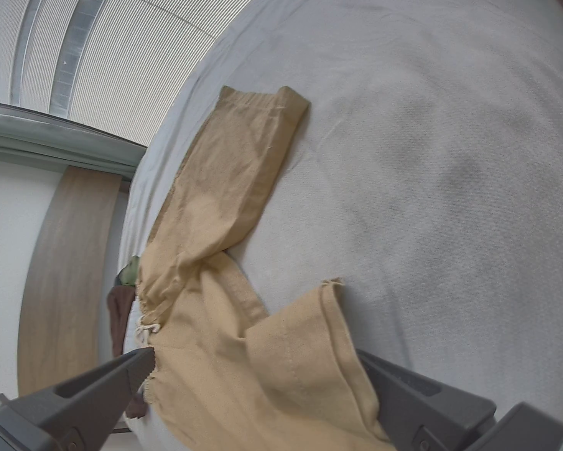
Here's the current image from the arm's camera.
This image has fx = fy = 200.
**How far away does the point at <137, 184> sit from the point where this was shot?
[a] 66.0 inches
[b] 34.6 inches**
b

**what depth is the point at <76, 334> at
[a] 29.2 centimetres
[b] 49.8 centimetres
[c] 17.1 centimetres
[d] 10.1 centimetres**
b

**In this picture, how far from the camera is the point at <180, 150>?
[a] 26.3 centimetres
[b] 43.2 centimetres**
b

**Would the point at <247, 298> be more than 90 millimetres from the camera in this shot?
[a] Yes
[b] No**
a

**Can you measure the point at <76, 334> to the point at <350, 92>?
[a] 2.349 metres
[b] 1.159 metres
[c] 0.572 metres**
b

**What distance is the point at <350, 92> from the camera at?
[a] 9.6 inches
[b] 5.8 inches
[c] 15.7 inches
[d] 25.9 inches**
b

